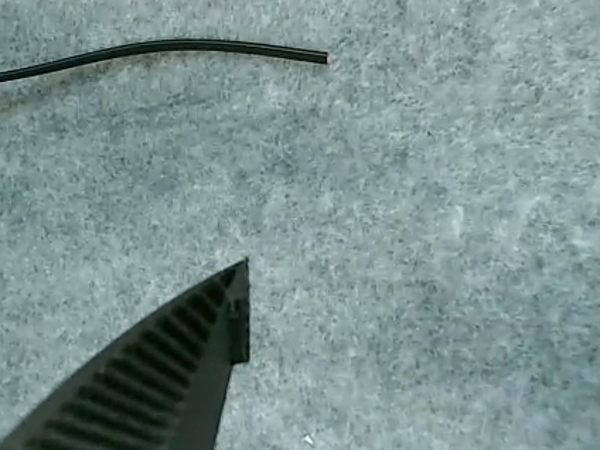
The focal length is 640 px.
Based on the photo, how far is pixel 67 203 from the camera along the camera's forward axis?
0.740 feet

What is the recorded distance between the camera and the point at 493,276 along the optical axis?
198 mm

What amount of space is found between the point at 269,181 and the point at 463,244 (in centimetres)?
6.4

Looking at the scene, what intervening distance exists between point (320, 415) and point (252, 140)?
9.3 cm

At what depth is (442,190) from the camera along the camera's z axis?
198 millimetres

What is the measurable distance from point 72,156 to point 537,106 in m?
0.154

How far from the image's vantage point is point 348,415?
0.211 metres

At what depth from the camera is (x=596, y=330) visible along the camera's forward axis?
0.194 m

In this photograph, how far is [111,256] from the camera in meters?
0.224

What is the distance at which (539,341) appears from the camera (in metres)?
0.197

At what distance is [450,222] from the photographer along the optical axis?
7.82 inches

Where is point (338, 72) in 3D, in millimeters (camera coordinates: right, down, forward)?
(12, -48, 201)

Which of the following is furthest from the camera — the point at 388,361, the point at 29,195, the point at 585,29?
the point at 29,195

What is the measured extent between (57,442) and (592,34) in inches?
6.91

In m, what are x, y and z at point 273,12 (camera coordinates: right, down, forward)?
(-0.008, -0.069, 0.204)

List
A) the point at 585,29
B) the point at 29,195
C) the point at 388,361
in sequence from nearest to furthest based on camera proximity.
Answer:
1. the point at 585,29
2. the point at 388,361
3. the point at 29,195

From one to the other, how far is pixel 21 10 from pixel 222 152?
0.297 ft

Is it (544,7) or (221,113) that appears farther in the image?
(221,113)

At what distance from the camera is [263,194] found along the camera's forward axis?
21.0cm

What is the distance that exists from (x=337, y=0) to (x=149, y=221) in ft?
0.318

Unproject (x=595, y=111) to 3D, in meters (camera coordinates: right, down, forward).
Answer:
(0.085, -0.033, 0.187)

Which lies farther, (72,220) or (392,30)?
(72,220)
